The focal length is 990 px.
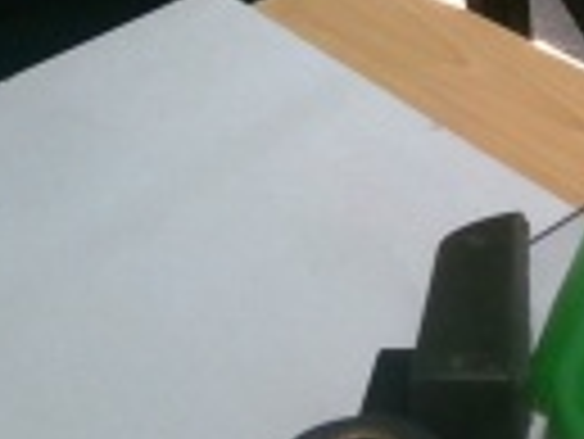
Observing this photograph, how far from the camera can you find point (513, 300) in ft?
0.278

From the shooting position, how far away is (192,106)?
503 millimetres

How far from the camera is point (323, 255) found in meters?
0.404

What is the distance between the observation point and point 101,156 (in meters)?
0.485

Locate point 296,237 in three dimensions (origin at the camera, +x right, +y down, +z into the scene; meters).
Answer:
(0.003, 0.008, 0.417)

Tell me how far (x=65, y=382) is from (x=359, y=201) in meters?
0.133

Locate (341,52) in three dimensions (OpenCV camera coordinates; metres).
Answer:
(0.029, -0.092, 0.551)

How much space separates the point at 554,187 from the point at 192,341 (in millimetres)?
171

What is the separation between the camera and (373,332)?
368 mm

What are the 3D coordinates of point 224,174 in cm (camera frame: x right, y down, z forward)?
(-2.7, -2.0, 45.8)

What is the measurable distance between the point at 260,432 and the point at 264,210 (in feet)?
0.377

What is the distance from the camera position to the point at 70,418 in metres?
0.372

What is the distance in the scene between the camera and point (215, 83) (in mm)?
513

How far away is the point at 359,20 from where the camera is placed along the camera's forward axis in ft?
1.884

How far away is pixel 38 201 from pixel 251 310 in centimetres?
12.8

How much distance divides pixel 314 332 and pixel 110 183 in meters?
0.140

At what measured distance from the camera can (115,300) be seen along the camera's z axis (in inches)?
16.21
